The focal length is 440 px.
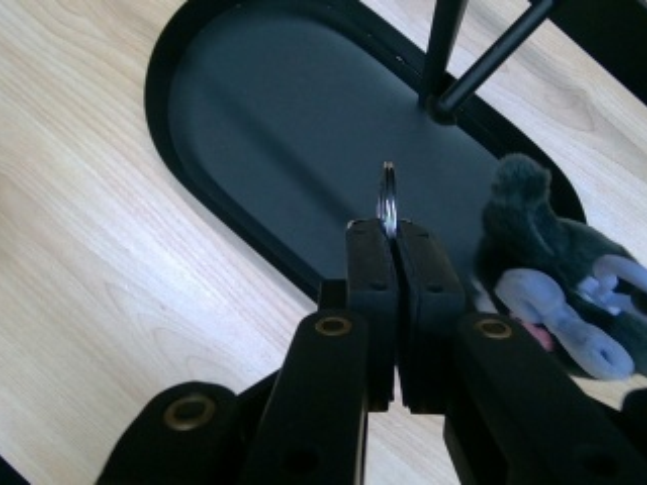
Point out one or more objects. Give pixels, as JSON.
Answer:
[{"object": "small silver split key ring", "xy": [385, 197]}]

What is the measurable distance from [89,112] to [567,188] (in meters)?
0.321

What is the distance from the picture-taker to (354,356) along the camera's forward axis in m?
0.065

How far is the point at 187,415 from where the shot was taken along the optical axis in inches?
2.27

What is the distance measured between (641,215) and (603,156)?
0.044 m

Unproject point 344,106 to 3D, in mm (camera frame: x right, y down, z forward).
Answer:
(14, -90, 289)

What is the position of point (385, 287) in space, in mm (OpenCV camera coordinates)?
(11, 8, 79)

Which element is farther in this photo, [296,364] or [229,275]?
[229,275]

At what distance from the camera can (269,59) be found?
0.970 feet

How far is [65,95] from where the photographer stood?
316mm

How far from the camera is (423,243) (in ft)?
0.316

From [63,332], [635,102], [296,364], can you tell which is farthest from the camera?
[63,332]

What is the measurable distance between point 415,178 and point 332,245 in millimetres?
69

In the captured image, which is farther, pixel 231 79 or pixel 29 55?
pixel 29 55

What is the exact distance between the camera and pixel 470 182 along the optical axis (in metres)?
0.277

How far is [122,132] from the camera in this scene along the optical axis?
310mm

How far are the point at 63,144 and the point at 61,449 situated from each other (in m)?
0.210

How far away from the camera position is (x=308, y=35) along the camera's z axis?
0.292m
